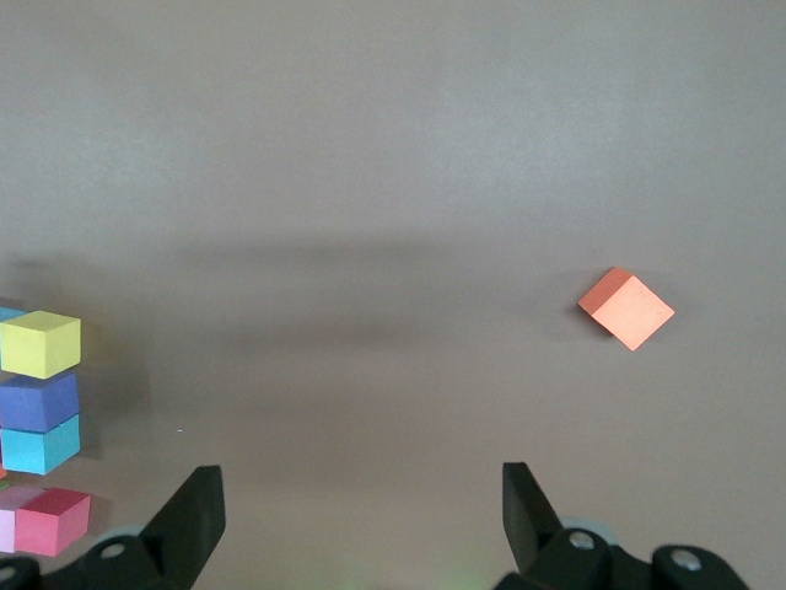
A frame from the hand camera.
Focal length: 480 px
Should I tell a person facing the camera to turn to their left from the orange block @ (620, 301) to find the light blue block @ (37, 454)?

No

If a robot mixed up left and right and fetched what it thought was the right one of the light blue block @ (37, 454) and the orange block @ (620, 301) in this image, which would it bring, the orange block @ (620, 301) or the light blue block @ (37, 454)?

The light blue block

